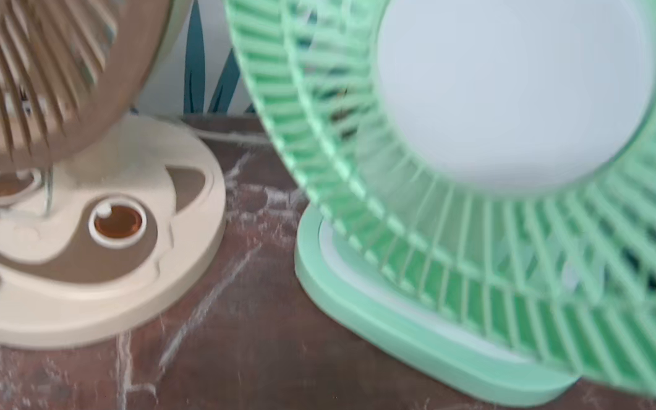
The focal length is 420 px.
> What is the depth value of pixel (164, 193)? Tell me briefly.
The distance between the lens and pixel (164, 193) is 29.6 centimetres.
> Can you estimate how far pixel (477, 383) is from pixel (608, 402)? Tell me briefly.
The straight-line distance between pixel (608, 402) and pixel (477, 383) is 8.1 centimetres.
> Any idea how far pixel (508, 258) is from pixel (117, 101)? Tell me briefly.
The direct distance between pixel (508, 258) and pixel (117, 101) works out to 14.9 centimetres.
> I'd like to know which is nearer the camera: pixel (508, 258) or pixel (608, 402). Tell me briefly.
Pixel (508, 258) and pixel (608, 402) differ in depth, and the closer of them is pixel (508, 258).
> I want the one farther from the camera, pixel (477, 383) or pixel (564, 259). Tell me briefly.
Of pixel (477, 383) and pixel (564, 259), the camera is farther from pixel (477, 383).
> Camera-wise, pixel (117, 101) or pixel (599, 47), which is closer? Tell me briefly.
Depth-wise, of pixel (117, 101) and pixel (599, 47), the nearer is pixel (599, 47).
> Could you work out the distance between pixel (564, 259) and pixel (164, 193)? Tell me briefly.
The direct distance between pixel (564, 259) and pixel (164, 193) works out to 25.0 centimetres.
